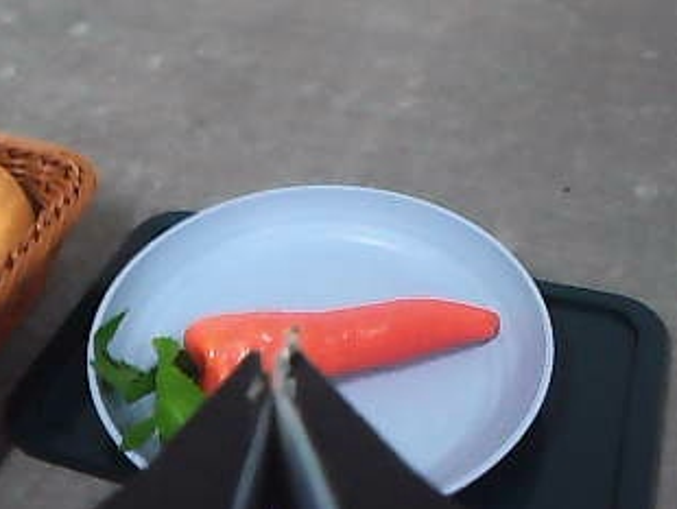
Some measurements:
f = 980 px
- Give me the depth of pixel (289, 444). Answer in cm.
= 11.0
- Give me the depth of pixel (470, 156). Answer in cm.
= 56.9
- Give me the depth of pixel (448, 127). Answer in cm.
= 59.0
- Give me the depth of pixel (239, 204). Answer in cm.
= 48.4
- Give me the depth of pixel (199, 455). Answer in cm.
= 9.9
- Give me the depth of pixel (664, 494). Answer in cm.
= 39.8
